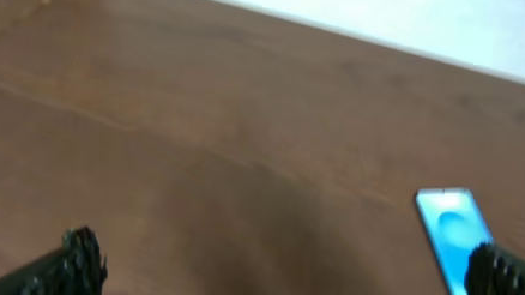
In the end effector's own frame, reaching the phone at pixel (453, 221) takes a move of 198 millimeters to the right, 227 millimeters down and 291 millimeters forward.
